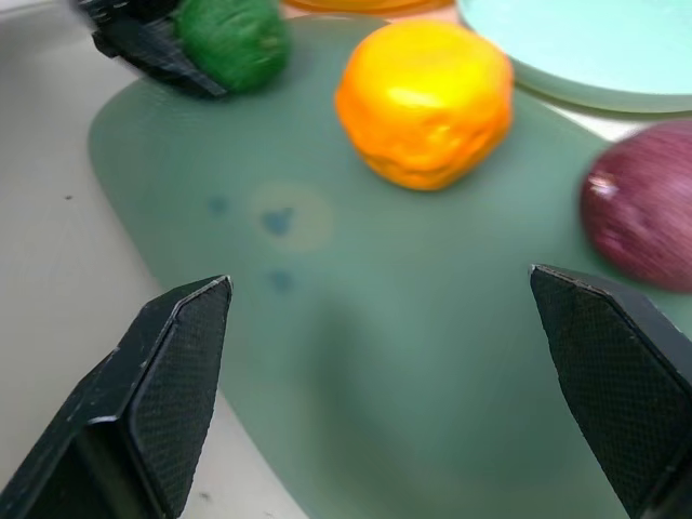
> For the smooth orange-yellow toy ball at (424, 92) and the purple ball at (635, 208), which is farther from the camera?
The smooth orange-yellow toy ball.
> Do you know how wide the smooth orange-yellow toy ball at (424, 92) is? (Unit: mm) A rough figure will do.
67 millimeters.
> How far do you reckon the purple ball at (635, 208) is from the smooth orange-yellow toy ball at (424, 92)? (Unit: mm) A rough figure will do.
81 millimeters.
